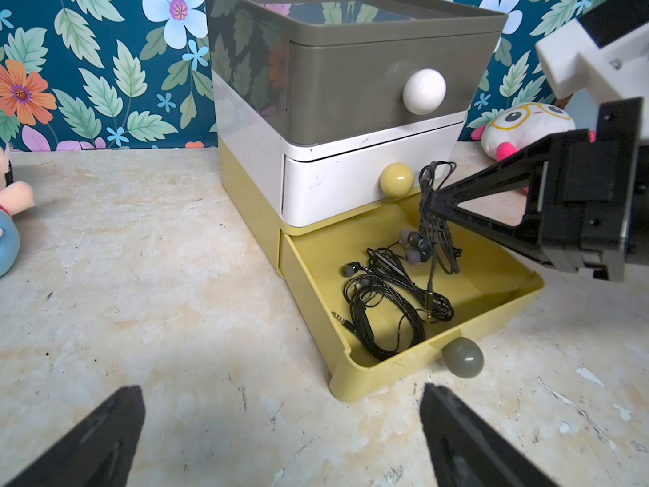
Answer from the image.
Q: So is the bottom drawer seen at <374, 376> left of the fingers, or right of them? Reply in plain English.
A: Easy: right.
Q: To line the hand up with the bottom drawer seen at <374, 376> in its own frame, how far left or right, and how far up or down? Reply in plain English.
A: Shift 5.9 cm to the right and 8.6 cm down.
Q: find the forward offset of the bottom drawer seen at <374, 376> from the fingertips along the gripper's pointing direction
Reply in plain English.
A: 7.7 cm ahead.
